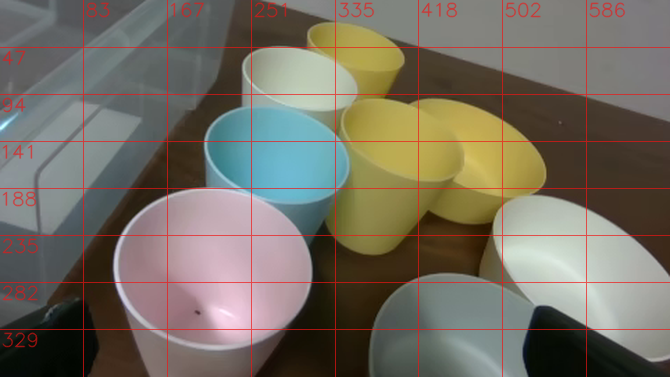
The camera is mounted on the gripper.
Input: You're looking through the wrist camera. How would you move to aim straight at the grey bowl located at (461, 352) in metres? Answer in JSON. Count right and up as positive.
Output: {"right_m": 0.090, "up_m": -0.130}
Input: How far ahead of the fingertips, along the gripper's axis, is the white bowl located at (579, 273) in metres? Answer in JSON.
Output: {"result_m": 0.198}
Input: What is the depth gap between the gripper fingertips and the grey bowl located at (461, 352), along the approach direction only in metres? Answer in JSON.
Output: {"result_m": 0.123}
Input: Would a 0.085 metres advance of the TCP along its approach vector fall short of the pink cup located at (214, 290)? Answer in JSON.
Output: {"result": true}
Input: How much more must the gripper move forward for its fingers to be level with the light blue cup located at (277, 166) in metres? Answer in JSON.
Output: {"result_m": 0.183}
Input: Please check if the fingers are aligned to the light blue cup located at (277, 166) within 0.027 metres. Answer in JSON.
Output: {"result": false}
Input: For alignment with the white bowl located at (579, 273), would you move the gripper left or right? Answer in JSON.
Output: {"result": "right"}
